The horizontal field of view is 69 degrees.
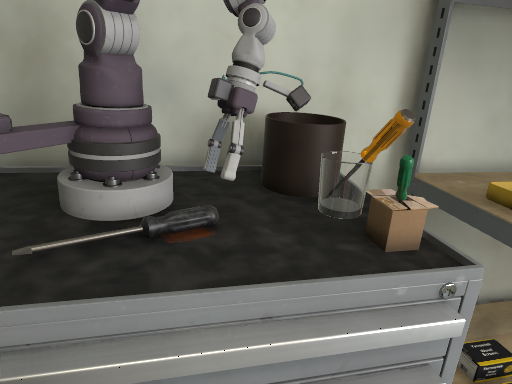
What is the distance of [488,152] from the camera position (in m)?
1.00

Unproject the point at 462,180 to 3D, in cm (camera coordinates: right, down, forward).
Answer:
(48.9, -2.7, 88.7)

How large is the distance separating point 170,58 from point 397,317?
1.999ft

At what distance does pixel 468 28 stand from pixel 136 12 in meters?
0.74

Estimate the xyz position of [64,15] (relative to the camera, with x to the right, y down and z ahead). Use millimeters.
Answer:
(-343, -316, 671)

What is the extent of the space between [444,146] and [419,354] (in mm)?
653

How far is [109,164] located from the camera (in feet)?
1.70

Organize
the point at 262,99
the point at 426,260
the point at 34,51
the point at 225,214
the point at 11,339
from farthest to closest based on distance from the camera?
the point at 262,99, the point at 34,51, the point at 225,214, the point at 426,260, the point at 11,339

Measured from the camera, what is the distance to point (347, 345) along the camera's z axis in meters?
0.39

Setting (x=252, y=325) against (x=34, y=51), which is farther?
(x=34, y=51)

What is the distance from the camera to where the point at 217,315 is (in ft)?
1.23

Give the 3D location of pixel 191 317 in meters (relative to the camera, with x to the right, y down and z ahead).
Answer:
(-0.064, 0.124, 0.369)

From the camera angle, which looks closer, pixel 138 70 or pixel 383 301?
pixel 383 301

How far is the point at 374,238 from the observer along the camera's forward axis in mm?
511

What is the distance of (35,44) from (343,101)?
0.63 meters

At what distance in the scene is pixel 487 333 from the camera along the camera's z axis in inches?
40.15

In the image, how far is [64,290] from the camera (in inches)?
14.55

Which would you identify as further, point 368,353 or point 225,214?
point 225,214

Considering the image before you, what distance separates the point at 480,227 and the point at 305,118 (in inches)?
15.59

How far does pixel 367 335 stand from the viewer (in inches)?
15.28

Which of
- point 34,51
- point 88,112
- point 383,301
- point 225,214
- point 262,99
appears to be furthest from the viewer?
point 262,99

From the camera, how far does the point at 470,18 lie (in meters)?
0.86

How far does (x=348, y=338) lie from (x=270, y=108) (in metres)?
0.55
